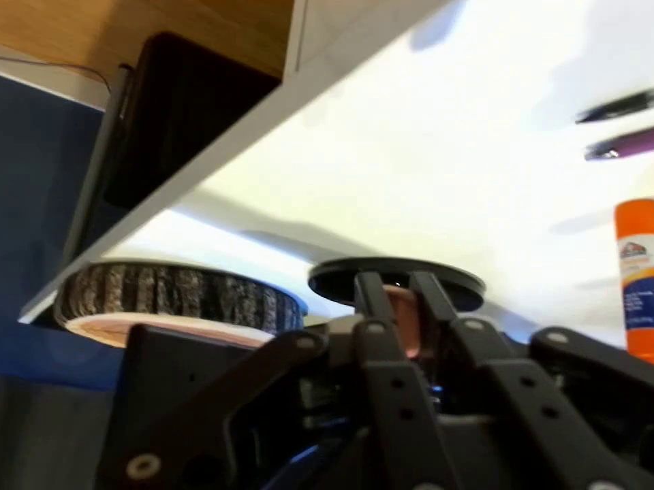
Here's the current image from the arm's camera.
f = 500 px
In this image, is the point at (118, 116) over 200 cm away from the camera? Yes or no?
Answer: no
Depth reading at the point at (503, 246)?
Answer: ~43.3 cm
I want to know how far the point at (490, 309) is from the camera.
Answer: ~64.3 cm
